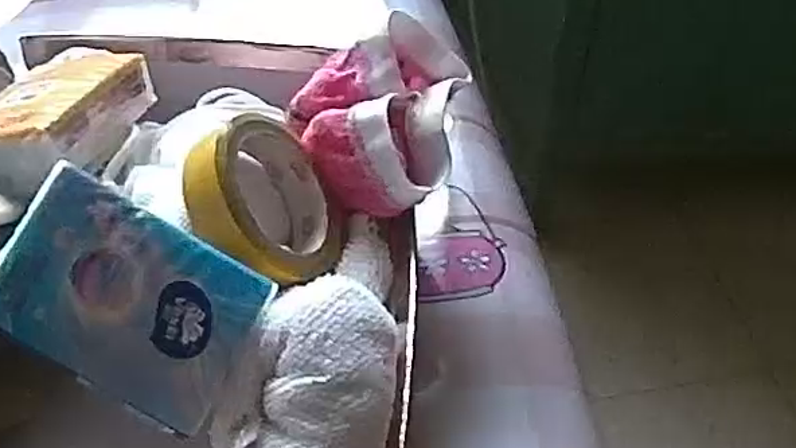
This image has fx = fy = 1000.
Assess: is the tissue pack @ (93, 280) too wide for a finger spread of 9 cm? Write 1 for yes and 0 for no.
Answer:
0
In the picture, does the path from the white cloth @ (303, 420) to the tissue pack go down or up?
Answer:
Up
If the tissue pack stays put, which way does the white cloth @ (303, 420) go to reach it, right or left?
Answer:
Left
Going from the tape roll @ (257, 201) to the tissue pack @ (93, 280), what are the camera-frame left/right, up/down and forward/back distances? I need it in cm.
Answer:
4.7 cm to the left / 2.7 cm down / 4.4 cm back
